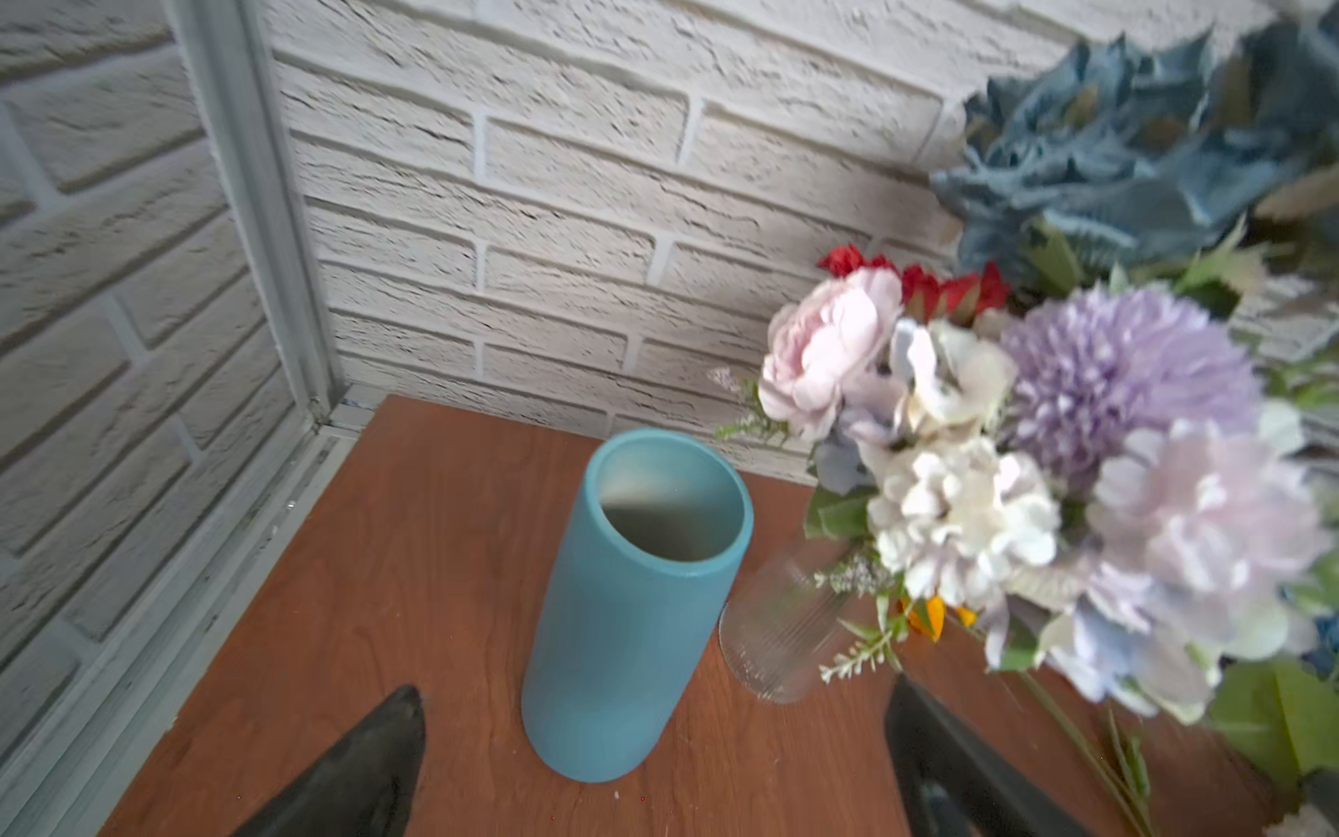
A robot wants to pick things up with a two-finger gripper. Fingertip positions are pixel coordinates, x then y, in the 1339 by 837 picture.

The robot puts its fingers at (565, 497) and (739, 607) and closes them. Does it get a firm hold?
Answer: Yes

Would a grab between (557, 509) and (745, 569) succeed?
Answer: Yes

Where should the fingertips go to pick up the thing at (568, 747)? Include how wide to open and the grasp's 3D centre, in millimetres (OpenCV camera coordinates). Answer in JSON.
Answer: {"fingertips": [[550, 516], [746, 602]], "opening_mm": 90, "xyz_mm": [-5, 51, 201]}

